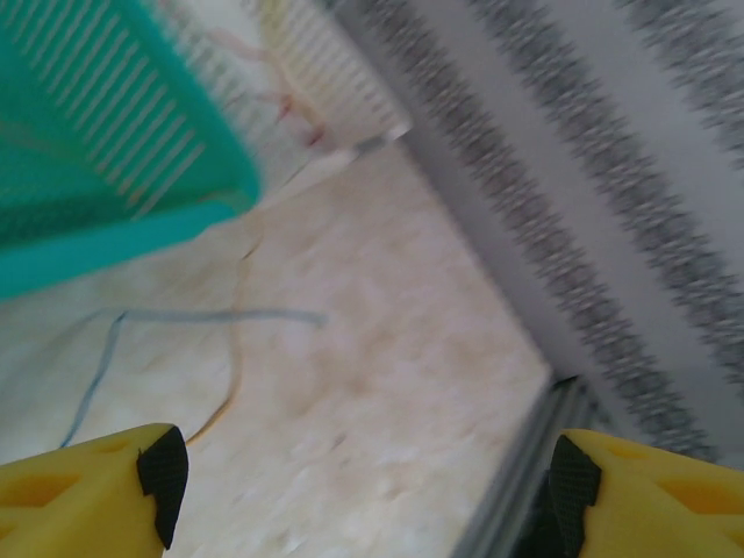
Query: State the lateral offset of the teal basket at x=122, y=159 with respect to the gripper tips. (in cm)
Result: Left by 15.4 centimetres
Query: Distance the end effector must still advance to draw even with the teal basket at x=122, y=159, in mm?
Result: Approximately 219 millimetres
